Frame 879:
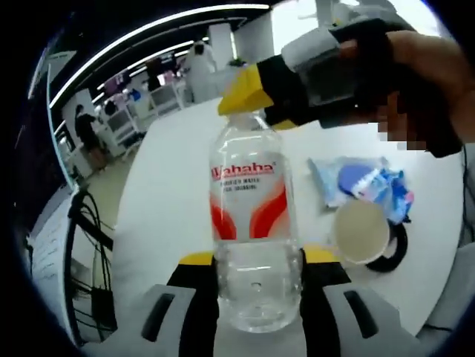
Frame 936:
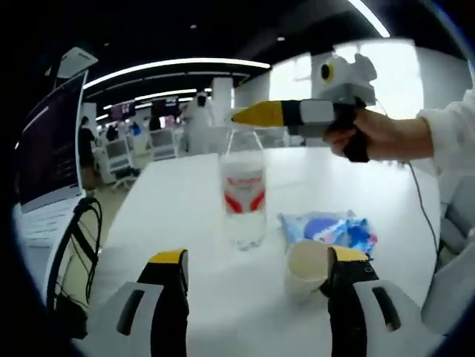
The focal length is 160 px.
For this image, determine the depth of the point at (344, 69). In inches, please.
5.1in
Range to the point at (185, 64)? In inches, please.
128.7in
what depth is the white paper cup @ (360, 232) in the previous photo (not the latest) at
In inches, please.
5.1in
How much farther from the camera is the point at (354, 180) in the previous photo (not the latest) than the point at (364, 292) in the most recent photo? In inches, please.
8.1in
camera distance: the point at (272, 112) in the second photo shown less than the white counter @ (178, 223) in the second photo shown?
Yes
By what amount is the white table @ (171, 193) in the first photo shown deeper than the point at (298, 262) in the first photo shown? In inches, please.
8.6in
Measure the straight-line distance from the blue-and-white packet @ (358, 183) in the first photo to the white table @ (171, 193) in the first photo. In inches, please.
14.5in
